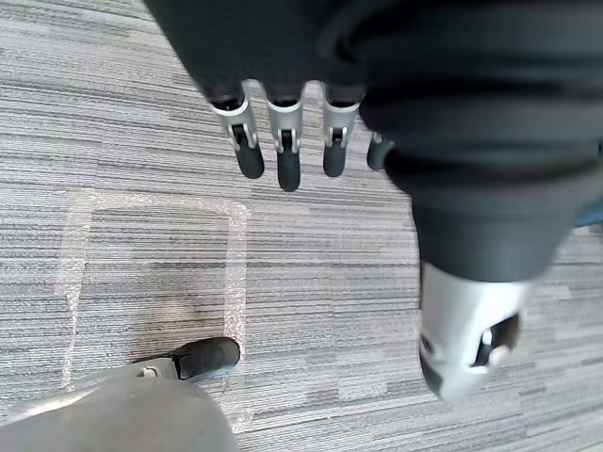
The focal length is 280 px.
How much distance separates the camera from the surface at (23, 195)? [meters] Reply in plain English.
The distance from the camera to the surface at (23, 195) is 0.497 m.
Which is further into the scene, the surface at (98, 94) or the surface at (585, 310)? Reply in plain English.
Of the surface at (98, 94) and the surface at (585, 310), the one with the larger depth is the surface at (585, 310).
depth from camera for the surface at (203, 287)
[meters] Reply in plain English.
The z-distance from the camera to the surface at (203, 287) is 0.553 m.
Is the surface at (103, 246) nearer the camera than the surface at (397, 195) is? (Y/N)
Y
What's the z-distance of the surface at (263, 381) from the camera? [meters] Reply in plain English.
Seen from the camera, the surface at (263, 381) lies at a depth of 0.549 m.
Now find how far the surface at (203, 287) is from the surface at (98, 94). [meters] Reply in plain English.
A straight line from the surface at (98, 94) to the surface at (203, 287) would be 0.440 m long.
